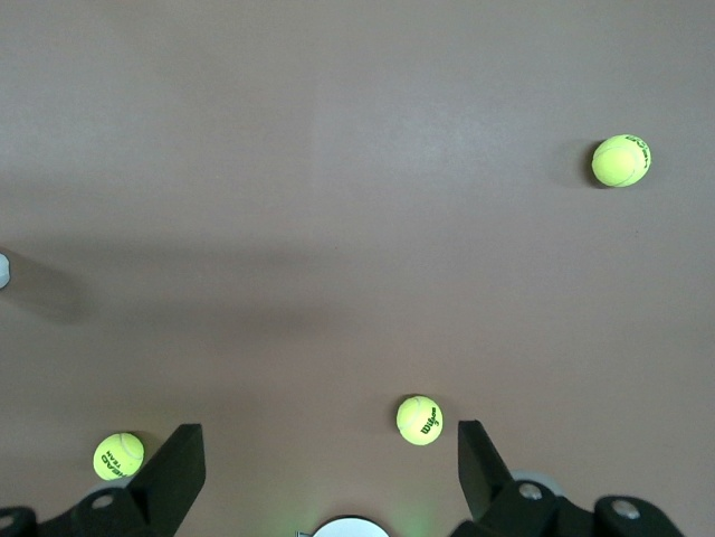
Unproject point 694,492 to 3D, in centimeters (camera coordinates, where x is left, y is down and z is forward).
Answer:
(-54.1, 36.0, 69.6)

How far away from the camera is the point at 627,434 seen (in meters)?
0.678

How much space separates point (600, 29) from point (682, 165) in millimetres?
218

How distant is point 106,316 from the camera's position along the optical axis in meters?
0.650

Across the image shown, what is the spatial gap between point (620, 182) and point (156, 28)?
64.8 cm

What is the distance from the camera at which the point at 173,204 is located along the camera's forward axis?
2.020ft

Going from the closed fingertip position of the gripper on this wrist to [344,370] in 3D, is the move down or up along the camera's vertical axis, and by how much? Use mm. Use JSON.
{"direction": "down", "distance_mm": 94}

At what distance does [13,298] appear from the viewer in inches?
25.40

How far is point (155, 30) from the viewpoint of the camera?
57.0 cm

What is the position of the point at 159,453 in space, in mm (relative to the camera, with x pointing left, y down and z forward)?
(62, 57, 133)

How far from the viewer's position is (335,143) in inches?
23.50

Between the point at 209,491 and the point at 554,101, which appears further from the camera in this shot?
the point at 209,491

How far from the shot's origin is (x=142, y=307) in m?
0.647

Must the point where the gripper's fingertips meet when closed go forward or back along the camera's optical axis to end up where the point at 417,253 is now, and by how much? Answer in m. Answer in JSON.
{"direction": "forward", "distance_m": 0.463}

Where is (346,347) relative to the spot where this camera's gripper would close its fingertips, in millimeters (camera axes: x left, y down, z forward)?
(9, 57, 492)

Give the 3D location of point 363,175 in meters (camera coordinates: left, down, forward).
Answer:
(-0.005, -0.133, 0.605)

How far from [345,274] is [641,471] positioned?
22.61 inches

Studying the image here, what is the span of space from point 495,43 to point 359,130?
0.696 feet

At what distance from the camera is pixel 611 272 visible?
0.628 m

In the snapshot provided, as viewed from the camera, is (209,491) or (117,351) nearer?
(117,351)

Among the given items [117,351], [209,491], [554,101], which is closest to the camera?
[554,101]

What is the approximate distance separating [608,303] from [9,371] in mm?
922

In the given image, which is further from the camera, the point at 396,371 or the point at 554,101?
the point at 396,371

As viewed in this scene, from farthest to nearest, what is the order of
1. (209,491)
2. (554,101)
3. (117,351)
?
(209,491), (117,351), (554,101)

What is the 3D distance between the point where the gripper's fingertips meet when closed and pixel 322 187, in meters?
0.481

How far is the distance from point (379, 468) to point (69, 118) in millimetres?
692

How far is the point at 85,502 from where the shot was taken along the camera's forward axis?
0.102m
